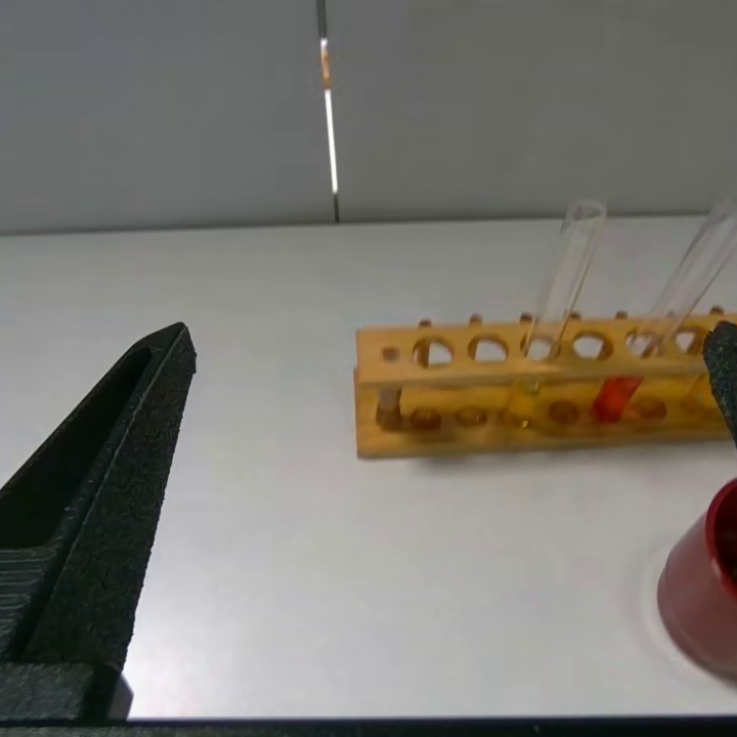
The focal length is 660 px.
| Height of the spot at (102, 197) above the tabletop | 3.4 centimeters |
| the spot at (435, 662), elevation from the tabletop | 0.0 centimeters |
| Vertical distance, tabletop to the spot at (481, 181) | 3.7 centimeters |
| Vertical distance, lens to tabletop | 37.4 centimeters |
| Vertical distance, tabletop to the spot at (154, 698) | 0.0 centimeters |
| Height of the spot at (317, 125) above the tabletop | 9.1 centimeters |
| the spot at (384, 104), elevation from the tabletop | 10.6 centimeters |
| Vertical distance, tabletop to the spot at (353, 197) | 2.4 centimeters |
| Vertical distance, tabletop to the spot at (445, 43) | 15.1 centimeters |
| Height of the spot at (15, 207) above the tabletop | 2.9 centimeters |
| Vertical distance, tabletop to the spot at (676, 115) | 9.5 centimeters |
